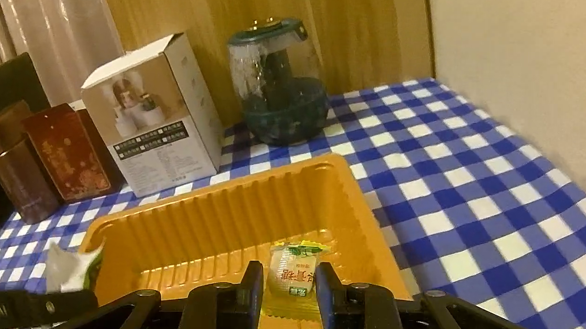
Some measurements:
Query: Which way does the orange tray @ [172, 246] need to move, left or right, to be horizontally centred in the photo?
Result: right
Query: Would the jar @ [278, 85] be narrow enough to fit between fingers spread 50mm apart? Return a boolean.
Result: False
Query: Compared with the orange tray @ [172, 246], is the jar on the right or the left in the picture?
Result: right
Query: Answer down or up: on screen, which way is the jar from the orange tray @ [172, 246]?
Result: up
